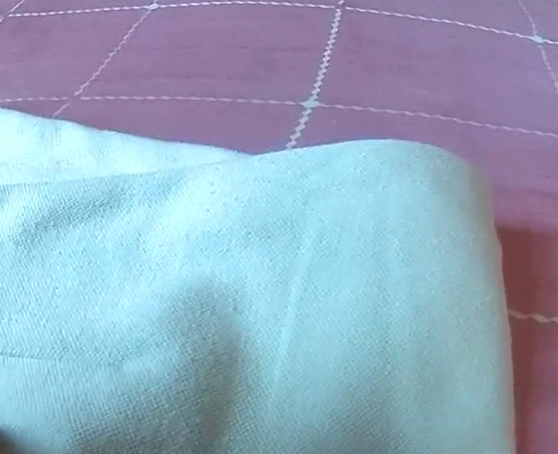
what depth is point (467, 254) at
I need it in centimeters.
18.6 cm
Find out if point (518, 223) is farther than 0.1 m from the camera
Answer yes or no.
Yes
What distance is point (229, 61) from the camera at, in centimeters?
38.5 cm
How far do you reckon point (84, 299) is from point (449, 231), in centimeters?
12.3 cm
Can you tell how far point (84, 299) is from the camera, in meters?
0.194 m
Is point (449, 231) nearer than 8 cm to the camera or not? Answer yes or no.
No
